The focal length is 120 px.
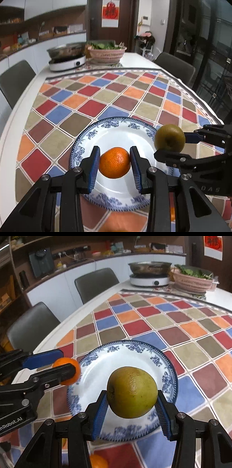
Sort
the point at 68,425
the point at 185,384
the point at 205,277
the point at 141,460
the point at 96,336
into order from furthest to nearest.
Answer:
the point at 205,277 → the point at 96,336 → the point at 185,384 → the point at 141,460 → the point at 68,425

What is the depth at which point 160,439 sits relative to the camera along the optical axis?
0.443 ft

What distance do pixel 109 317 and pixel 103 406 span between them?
35.6 cm

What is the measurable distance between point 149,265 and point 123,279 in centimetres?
124.7

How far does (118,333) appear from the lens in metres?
0.330

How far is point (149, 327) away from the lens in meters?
0.318

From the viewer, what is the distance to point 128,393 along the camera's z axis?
0.287 ft

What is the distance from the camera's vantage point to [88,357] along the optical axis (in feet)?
0.896

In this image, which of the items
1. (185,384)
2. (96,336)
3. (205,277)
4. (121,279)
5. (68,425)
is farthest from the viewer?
(121,279)

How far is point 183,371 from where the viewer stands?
0.674 feet

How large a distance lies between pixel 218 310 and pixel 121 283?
2.073 feet

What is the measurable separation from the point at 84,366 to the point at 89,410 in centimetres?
18.5

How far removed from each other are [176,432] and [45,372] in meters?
0.121

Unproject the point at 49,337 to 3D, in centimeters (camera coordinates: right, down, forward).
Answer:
(-27.5, -6.2, 42.4)

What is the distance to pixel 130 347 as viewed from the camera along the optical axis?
0.267m

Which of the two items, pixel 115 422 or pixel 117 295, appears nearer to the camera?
pixel 115 422

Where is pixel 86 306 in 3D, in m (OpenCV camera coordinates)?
(-0.154, -0.230, 0.545)

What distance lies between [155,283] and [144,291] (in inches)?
3.16

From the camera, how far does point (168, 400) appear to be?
0.165 meters

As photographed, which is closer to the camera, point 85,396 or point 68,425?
point 68,425

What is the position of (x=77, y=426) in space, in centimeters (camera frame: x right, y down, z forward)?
(-2.6, 4.6, 6.2)

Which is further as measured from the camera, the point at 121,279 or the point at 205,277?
the point at 121,279

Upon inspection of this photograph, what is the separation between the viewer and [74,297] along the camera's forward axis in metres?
1.005
